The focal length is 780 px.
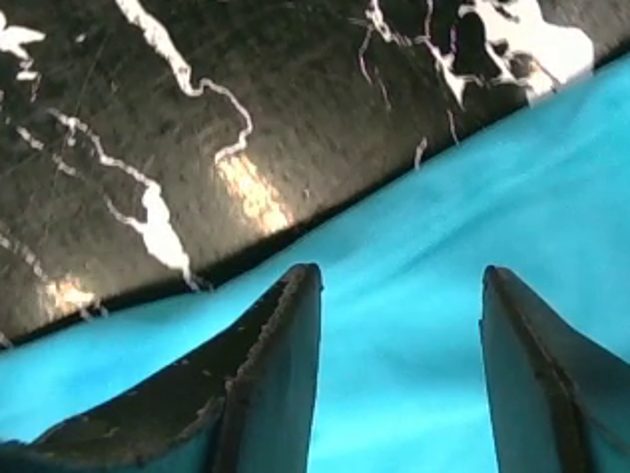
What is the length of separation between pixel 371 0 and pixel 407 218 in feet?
0.208

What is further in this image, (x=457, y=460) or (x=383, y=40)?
(x=457, y=460)

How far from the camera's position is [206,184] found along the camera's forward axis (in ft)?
0.785

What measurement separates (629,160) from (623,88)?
2.2 centimetres

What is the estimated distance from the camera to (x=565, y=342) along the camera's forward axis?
10.1 cm

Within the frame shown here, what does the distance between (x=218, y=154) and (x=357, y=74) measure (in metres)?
0.048

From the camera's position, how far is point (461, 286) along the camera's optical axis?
23.5 cm

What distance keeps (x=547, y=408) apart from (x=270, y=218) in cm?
16.5

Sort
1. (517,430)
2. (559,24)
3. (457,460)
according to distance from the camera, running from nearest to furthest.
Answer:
(517,430), (559,24), (457,460)

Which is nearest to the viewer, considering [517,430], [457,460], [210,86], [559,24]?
[517,430]

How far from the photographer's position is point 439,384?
249 millimetres

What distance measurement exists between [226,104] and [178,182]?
2.9 cm

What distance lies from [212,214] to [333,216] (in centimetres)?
3.7

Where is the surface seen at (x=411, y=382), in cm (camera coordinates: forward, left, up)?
(25.0, -3.1, -4.6)

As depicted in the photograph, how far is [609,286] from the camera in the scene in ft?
0.749

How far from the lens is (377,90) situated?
219 mm

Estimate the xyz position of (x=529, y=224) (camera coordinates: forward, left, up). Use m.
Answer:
(0.224, -0.063, 0.003)

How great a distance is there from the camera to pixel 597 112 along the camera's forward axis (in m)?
0.205

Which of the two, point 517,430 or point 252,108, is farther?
point 252,108

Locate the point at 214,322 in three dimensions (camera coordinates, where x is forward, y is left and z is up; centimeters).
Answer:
(24.3, 3.0, -2.6)

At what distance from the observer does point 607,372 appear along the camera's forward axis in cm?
9.0

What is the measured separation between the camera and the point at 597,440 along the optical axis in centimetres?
6.9

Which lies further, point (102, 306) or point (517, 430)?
point (102, 306)
